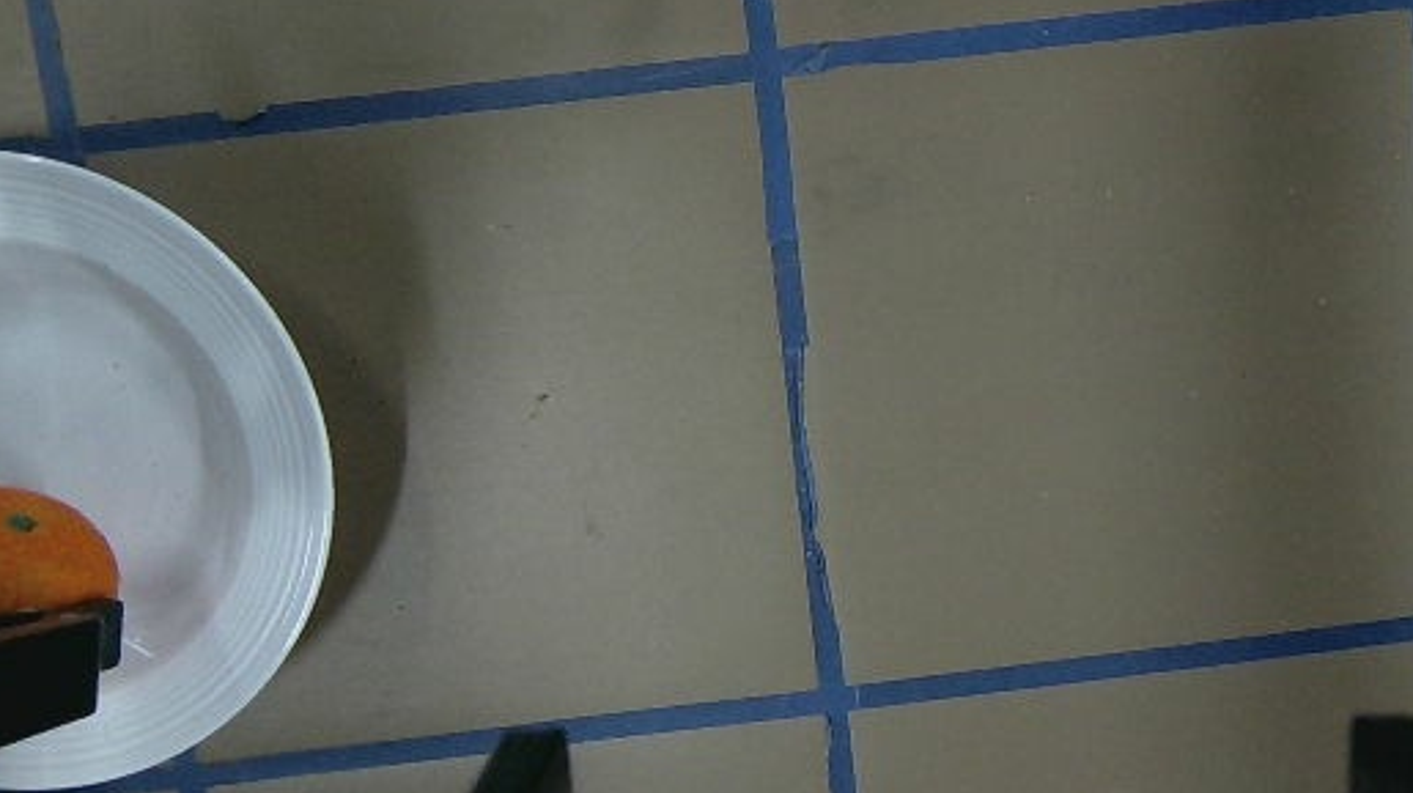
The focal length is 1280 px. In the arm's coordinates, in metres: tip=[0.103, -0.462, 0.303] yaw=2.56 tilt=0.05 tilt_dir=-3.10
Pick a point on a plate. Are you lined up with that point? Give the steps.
Plate: pixel (146, 393)
Spot straight below the gripper: (858, 380)
Error right in the picture ≈ -0.254 m
Error up in the picture ≈ 0.004 m
Picture right, in the arm's axes = (cos(yaw), sin(yaw)) = (cos(2.56), sin(2.56)) = (-0.836, 0.549)
Picture up, in the arm's axes = (-sin(yaw), cos(yaw)) = (-0.549, -0.836)
Move = error right × picture right + error up × picture up = -0.254 × (-0.836, 0.549) + 0.004 × (-0.549, -0.836) = (0.210, -0.143) m
Goal = tip + move = (0.103, -0.462) + (0.210, -0.143) = (0.313, -0.605) m
Distance to move = √(0.210² + (-0.143)²) = 0.254 m
Lined up (within 0.02 m)? 0.254 ≥ 0.02, so no
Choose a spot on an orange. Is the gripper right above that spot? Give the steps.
Orange: pixel (42, 558)
Spot straight below the gripper: (858, 380)
Error right in the picture ≈ -0.259 m
Error up in the picture ≈ -0.037 m
Picture right, in the arm's axes = (cos(yaw), sin(yaw)) = (cos(2.56), sin(2.56)) = (-0.836, 0.549)
Picture up, in the arm's axes = (-sin(yaw), cos(yaw)) = (-0.549, -0.836)
Move = error right × picture right + error up × picture up = -0.259 × (-0.836, 0.549) + (-0.037) × (-0.549, -0.836) = (0.237, -0.111) m
Goal = tip + move = (0.103, -0.462) + (0.237, -0.111) = (0.340, -0.573) m
Distance to move = √(0.237² + (-0.111)²) = 0.262 m
Lined up (within 0.02 m)? 0.262 ≥ 0.02, so no
